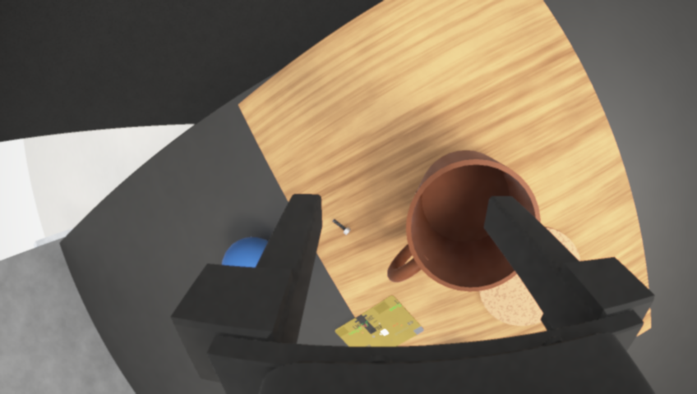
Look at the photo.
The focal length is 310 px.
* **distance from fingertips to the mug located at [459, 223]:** 15 cm.
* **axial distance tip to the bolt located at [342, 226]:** 14 cm.
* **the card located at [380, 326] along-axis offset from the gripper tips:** 12 cm.
